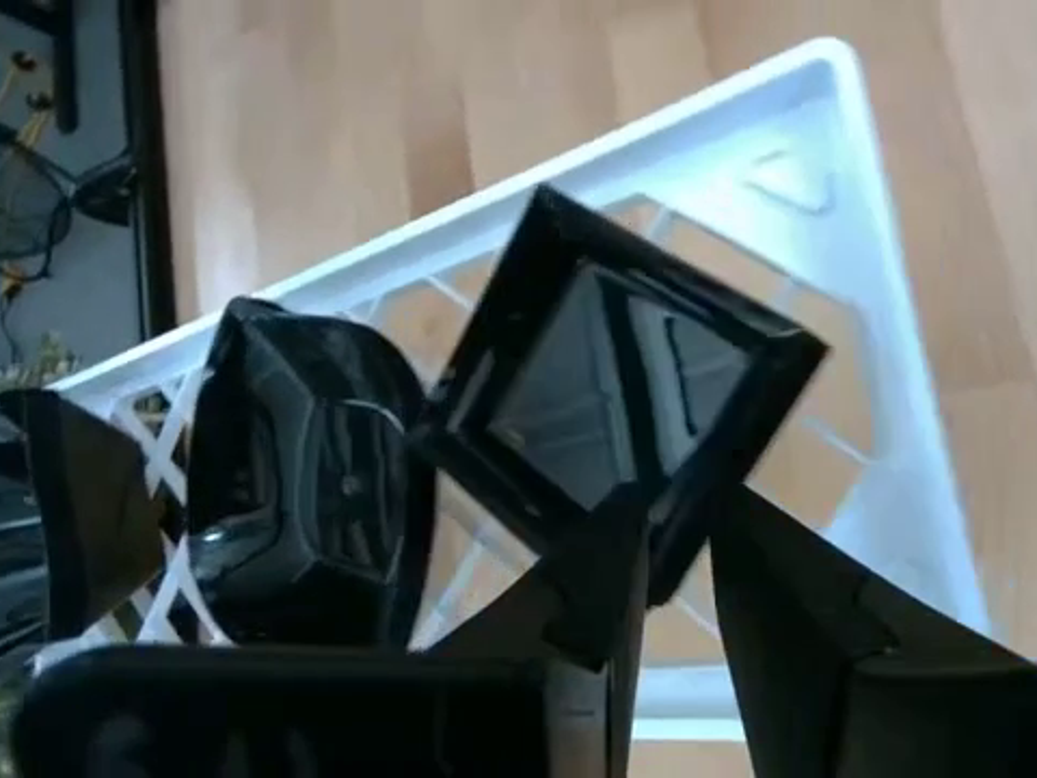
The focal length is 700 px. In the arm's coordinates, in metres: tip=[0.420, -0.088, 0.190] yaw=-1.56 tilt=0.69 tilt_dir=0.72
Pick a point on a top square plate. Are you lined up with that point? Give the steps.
Top square plate: pixel (605, 390)
Going straight down, the gripper lands at: (858, 508)
Offset right in the picture ≈ -0.022 m
Offset up in the picture ≈ 0.025 m
Picture right, in the arm's axes = (cos(yaw), sin(yaw)) = (cos(-1.56), sin(-1.56)) = (0.011, -1.000)
Picture up, in the arm's axes = (-sin(yaw), cos(yaw)) = (1.000, 0.011)
Move = offset right × picture right + offset up × picture up = -0.022 × (0.011, -1.000) + 0.025 × (1.000, 0.011) = (0.025, 0.022) m
New position = tip + move = (0.420, -0.088) + (0.025, 0.022) = (0.445, -0.066) m
Length of the move = √(0.025² + 0.022²) = 0.033 m
Lined up (within 0.02 m)? 0.033 ≥ 0.02, so no
